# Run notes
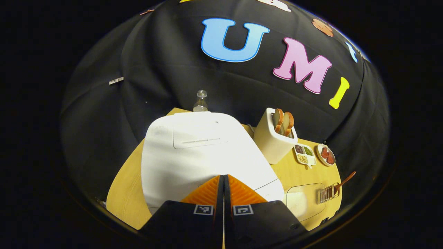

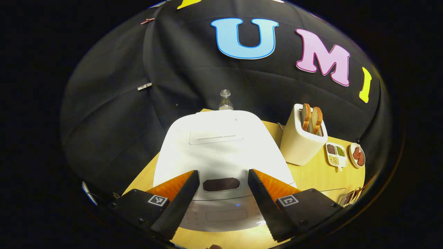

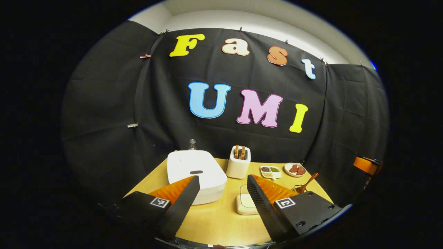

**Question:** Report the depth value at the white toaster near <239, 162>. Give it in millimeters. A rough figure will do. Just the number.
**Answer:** 586

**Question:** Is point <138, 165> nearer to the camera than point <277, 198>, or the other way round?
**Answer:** point <277, 198>

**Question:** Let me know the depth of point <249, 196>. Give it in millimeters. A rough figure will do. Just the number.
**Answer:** 435

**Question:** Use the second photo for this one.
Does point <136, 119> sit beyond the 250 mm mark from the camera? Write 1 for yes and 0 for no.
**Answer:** 1

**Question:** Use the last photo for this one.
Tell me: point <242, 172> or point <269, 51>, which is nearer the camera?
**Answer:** point <242, 172>

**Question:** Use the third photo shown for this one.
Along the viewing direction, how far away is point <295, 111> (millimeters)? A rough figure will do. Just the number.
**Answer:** 741

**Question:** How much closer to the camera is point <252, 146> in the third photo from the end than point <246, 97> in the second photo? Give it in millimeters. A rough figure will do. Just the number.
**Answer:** 296

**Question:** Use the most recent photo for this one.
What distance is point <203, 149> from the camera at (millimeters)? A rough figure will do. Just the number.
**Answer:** 852

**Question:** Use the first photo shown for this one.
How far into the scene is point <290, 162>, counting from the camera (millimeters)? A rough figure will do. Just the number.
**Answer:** 433

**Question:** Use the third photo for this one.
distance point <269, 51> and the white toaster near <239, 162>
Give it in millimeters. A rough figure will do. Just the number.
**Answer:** 1073

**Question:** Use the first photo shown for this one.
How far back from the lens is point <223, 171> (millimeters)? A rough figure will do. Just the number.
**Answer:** 170

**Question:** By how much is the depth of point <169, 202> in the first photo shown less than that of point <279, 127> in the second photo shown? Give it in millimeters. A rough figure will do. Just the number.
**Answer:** 435

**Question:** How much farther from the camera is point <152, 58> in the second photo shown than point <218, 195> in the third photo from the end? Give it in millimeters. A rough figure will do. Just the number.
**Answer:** 366

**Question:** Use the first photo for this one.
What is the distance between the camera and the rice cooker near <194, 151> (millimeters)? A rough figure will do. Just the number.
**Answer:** 195

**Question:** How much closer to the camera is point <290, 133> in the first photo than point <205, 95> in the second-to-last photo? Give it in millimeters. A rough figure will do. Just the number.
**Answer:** 213

